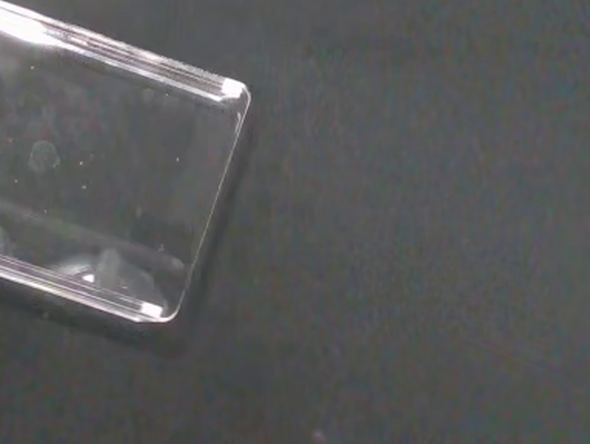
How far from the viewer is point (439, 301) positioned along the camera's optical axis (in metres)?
0.34

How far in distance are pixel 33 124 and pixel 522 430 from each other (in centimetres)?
20.0

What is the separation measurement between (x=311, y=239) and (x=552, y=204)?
0.10 meters

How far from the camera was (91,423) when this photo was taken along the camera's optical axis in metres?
0.30

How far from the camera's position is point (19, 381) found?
0.974 feet

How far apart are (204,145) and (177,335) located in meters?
0.07

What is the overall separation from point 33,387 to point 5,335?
20 millimetres

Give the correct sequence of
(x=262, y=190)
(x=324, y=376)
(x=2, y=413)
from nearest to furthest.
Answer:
(x=2, y=413) < (x=324, y=376) < (x=262, y=190)

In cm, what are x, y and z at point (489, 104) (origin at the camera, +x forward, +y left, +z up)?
(37.3, -7.6, 4.6)

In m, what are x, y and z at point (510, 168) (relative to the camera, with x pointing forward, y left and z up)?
(0.364, -0.082, 0.020)

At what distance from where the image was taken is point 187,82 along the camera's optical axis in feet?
1.14

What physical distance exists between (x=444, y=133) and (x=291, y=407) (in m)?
0.12

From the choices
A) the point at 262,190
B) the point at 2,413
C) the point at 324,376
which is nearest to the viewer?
the point at 2,413

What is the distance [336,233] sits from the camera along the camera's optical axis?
33.9 cm

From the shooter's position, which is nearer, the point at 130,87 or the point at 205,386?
the point at 205,386

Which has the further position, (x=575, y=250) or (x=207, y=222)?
(x=575, y=250)

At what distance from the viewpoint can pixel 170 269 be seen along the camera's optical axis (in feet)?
1.05

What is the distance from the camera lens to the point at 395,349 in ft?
1.07

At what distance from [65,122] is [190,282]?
0.07 meters

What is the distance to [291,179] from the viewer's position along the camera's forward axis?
343mm

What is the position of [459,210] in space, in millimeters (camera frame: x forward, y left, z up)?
(353, -61, 4)

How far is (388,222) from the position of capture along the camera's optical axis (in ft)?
1.13
